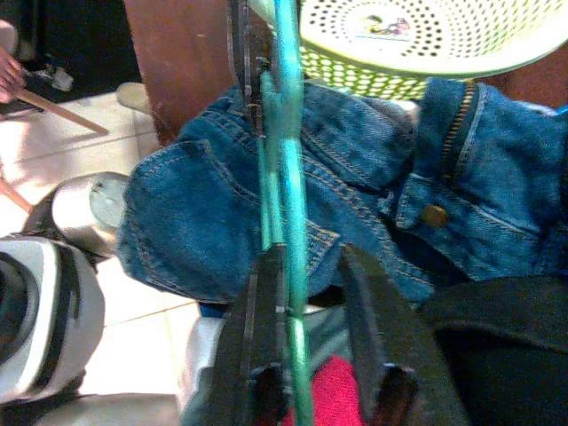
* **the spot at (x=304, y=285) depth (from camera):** 90 mm.
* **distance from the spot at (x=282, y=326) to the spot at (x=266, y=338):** 4 mm.
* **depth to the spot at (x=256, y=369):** 66 mm.
